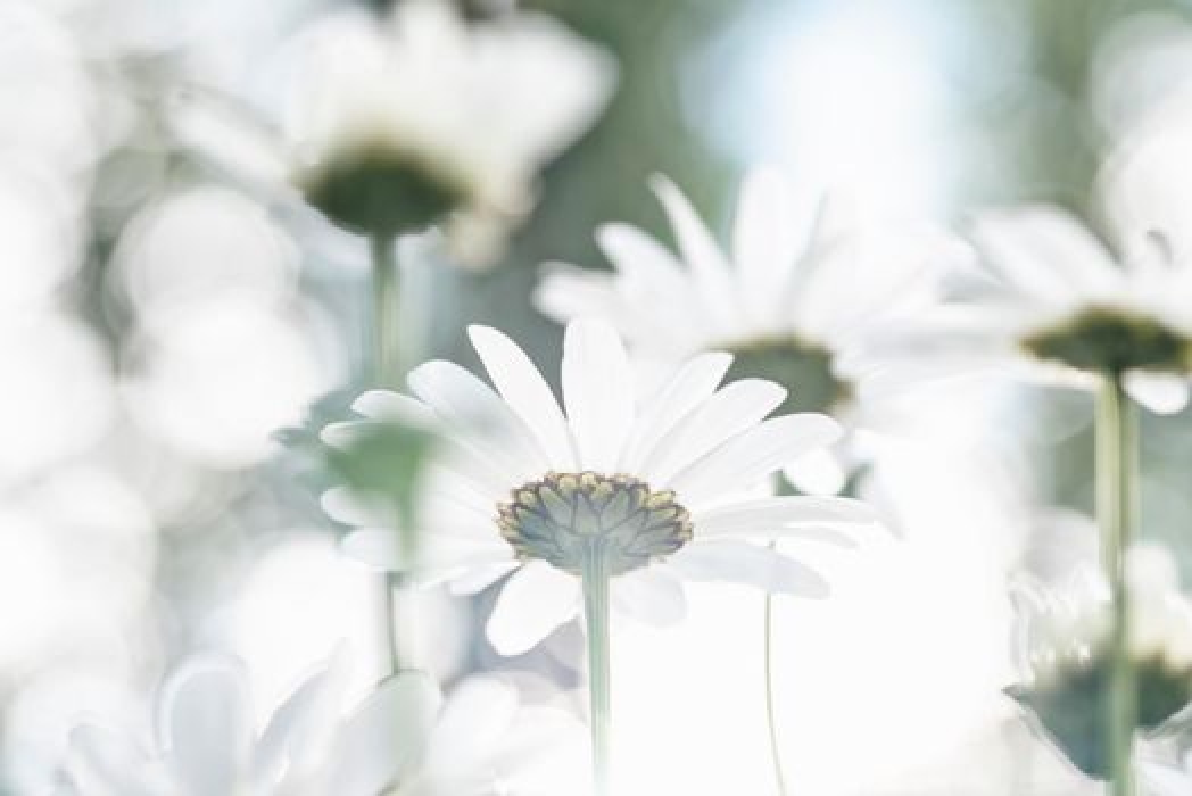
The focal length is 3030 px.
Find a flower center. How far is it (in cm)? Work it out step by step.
Location: (594, 521)
Opposite edges: (499, 517), (690, 526)
Size in the image = sqrt((690 - 499)**2 + (526 - 517)**2) = 191 px
True size ~ 1.8 cm
Distance from the camera = focal length * true size / size in the image = 3030 * 1.8 / 191 = 28.6 cm
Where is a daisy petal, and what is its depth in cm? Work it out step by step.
Location: (756, 455)
Opposite edges: (674, 490), (835, 421)
Size in the image = sqrt((835 - 674)**2 + (490 - 421)**2) = 175 px
True size ~ 1.6 cm
Distance from the camera = focal length * true size / size in the image = 3030 * 1.6 / 175 = 27.7 cm
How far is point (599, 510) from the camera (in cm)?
28.8
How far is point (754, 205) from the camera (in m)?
0.38
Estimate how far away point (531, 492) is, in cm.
28.3
